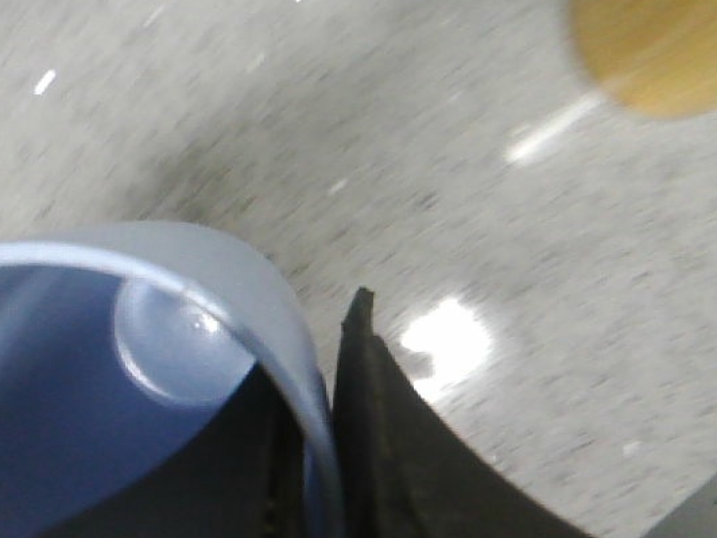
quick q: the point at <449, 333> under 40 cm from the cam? Yes
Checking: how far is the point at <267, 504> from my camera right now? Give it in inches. 2.5 in
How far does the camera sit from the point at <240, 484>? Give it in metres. 0.068 m
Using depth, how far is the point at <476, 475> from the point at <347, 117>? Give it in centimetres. 19.9 cm
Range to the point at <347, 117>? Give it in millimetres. 256 mm
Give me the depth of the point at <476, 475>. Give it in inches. 3.0 in
